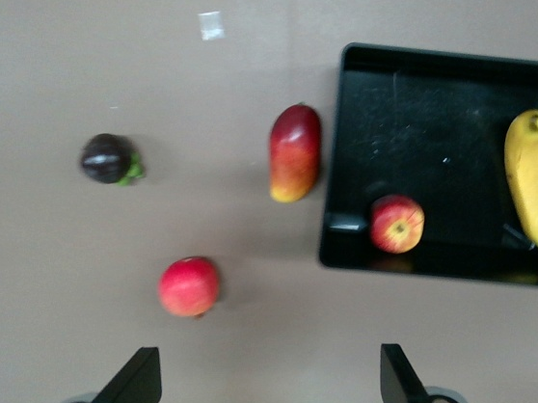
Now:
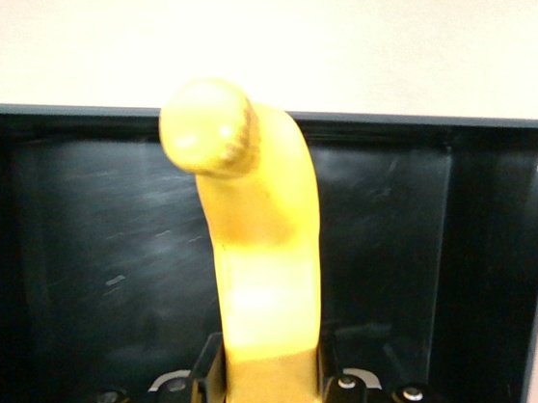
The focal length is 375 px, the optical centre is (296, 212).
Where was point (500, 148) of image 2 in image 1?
out of view
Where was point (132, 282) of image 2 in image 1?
[382, 154]
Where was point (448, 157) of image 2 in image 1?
out of view
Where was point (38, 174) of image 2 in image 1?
[345, 87]
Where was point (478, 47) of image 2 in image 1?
out of view
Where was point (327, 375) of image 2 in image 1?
on the gripper
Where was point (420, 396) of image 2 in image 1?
on the gripper
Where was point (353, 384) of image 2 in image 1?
on the gripper
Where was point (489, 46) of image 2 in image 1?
out of view
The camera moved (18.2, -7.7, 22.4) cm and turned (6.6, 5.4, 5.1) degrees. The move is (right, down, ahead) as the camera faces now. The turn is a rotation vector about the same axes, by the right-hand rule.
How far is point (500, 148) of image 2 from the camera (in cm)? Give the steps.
In image 1: out of view, so can't triangulate
Depth by eye ≈ 22.3 cm
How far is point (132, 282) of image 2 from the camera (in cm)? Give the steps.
In image 1: (382, 154)
Lens distortion: small
Without the rotation = (382, 154) rotated by (-6.6, -5.4, -5.1) degrees = (341, 193)
Disparity in x = 341 - 132 = 209 px
Pixels from centre = 341 - 296 = 45 px
Depth = (focal length · move right - pixels from centre · move ahead) / disparity = (375 · 18.2 - 45 · 22.4) / 209 = (6825 - 1008) / 209 = 5817 / 209 = 27.8 cm
